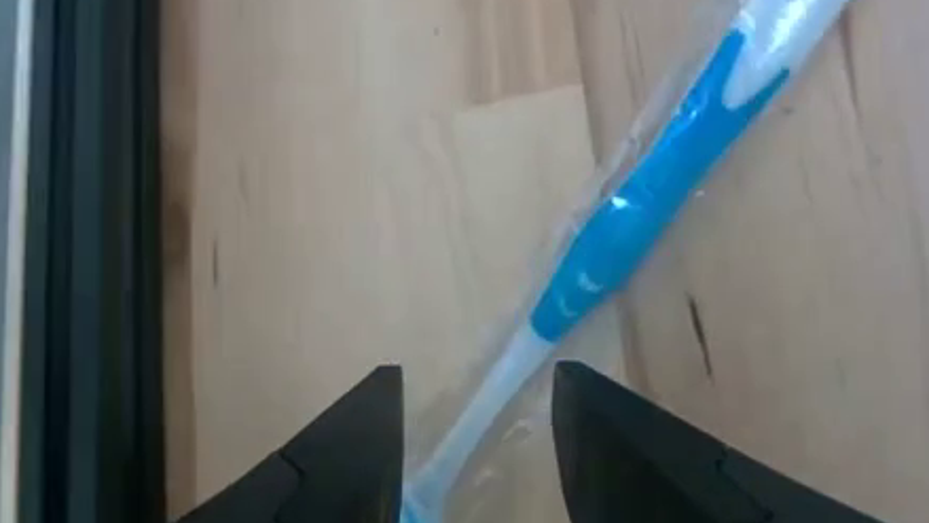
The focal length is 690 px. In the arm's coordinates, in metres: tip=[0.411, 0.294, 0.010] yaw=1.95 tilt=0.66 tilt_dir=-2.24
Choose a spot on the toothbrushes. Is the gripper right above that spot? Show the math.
Toothbrushes: at (669, 202)
Where the gripper would land: (503, 393)
Gap right in the image ≈ 0.031 m
Gap up in the image ≈ 0.031 m
Image right, in the arm's axes = (cos(yaw), sin(yaw)) = (cos(1.95), sin(1.95)) = (-0.370, 0.929)
Image up, in the arm's axes = (-sin(yaw), cos(yaw)) = (-0.929, -0.370)
Move = gap right × image right + gap up × image up = 0.031 × (-0.370, 0.929) + 0.031 × (-0.929, -0.370) = (-0.040, 0.017) m
Target = tip + move = (0.411, 0.294) + (-0.040, 0.017) = (0.371, 0.311) m
Length of the move = √((-0.040)² + 0.017²) = 0.043 m
Lined up (within 0.02 m)? 0.043 ≥ 0.02, so no
